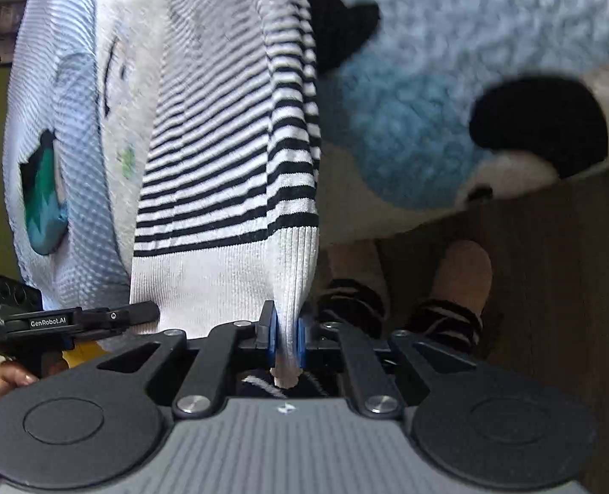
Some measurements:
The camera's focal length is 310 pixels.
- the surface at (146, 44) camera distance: 37.2 centimeters.
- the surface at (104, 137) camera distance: 54.1 centimeters.
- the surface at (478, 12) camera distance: 13.8 centimeters.
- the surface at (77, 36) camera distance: 49.6 centimeters.
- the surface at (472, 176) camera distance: 18.2 centimeters.
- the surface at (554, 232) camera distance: 49.7 centimeters.
